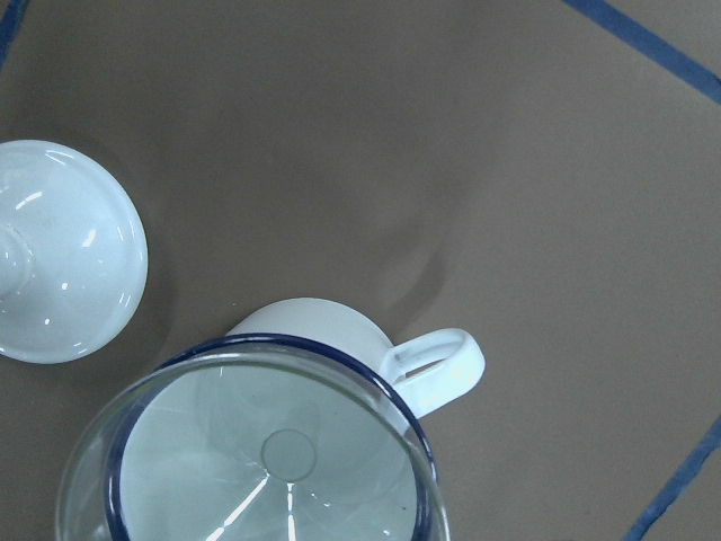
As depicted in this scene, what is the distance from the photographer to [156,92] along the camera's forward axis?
0.819ft

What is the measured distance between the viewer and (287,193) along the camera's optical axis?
0.253m

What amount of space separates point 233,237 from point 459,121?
4.79 inches

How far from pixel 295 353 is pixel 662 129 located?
19.7 cm

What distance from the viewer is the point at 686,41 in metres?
0.235

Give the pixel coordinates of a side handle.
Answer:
[434,367]

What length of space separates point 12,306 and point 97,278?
0.041m

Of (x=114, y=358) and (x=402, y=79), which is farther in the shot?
(x=114, y=358)

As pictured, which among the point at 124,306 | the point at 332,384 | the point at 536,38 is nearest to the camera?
the point at 332,384

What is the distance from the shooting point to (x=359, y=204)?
253 millimetres

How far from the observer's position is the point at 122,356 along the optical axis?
269 millimetres

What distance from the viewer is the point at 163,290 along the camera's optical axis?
0.263m

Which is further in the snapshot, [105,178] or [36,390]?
[36,390]

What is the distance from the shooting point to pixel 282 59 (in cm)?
24.5

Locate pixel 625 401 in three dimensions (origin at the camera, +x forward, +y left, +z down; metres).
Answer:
(0.261, -0.133, 0.065)

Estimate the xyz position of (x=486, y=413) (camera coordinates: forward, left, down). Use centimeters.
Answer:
(26.5, -6.4, 7.1)

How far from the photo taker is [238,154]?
0.827ft

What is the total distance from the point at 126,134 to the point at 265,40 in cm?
8.1
